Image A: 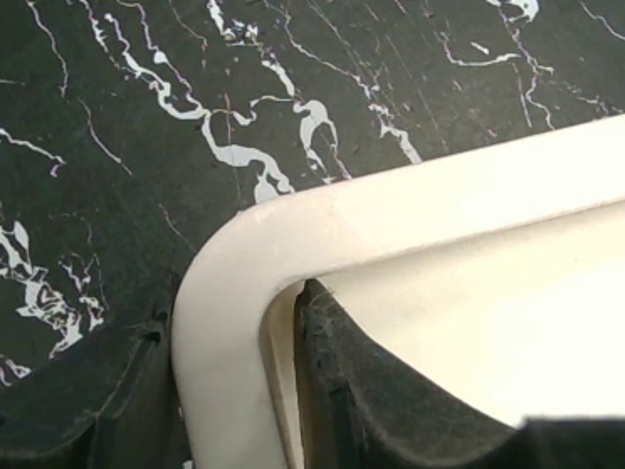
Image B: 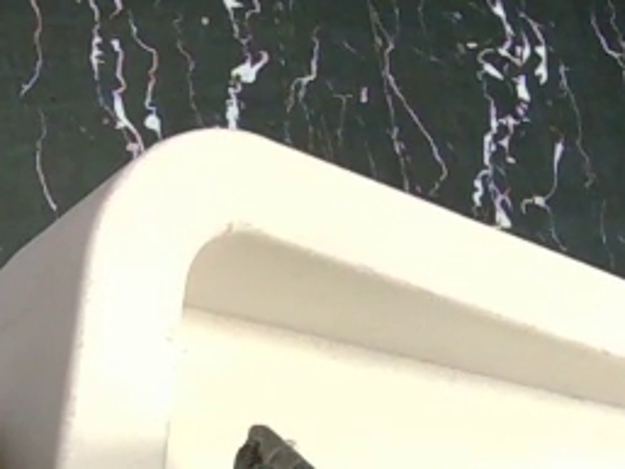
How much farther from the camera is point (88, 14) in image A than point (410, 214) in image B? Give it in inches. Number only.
9.1
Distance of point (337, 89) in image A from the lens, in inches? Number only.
15.7
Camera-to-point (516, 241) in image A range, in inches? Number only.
6.1
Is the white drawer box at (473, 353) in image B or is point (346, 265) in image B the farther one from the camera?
white drawer box at (473, 353) in image B
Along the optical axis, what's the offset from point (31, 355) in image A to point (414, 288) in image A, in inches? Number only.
-9.3
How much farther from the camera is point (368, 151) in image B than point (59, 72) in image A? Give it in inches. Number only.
4.6
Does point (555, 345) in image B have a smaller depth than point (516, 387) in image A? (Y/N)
N
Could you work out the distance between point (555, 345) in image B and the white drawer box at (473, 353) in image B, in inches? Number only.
0.5
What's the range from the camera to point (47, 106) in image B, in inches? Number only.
17.1
